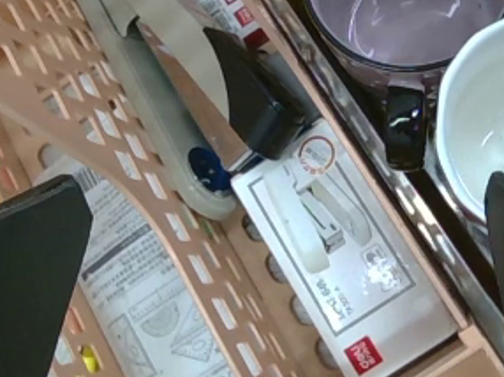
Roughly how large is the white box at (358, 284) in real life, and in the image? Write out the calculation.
Physical size ≈ 10.2 cm
Edges: (279, 161), (408, 361)
Apparent size = √((408 − 279)² + (361 − 161)²) = 238 px
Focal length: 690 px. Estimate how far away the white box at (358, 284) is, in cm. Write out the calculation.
Distance from the camera = focal length × physical size / apparent size = 690 × 10.2 / 238 = 29.6 cm
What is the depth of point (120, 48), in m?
0.342
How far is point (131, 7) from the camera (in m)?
0.343
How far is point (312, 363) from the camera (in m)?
0.327
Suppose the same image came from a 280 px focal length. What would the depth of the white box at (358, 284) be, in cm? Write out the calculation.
Distance from the camera = focal length × physical size / apparent size = 280 × 10.2 / 238 = 12.0 cm
